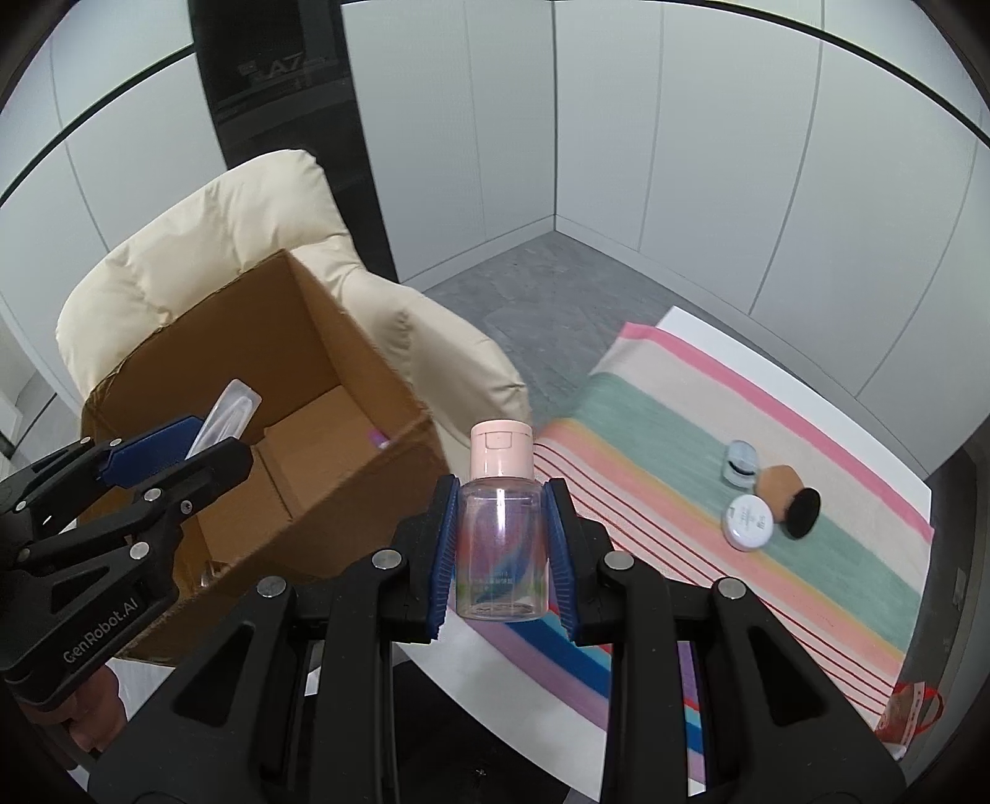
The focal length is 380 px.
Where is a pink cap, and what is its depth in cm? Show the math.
Position in the image: (502, 451)
Endpoints: (471, 449), (532, 449)
Size in pixels = 532 - 471 = 61 px
Real size ~ 1.9 cm
Distance = focal length * real size / size in pixels = 380 * 1.9 / 61 = 11.8 cm
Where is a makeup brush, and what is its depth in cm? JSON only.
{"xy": [788, 495], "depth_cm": 29.9}
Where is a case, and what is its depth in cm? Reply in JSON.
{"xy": [226, 412], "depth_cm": 12.9}
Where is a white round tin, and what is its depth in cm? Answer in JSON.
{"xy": [748, 523], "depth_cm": 28.9}
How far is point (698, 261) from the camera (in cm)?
109.4
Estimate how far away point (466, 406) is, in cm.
40.8
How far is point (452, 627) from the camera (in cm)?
27.4
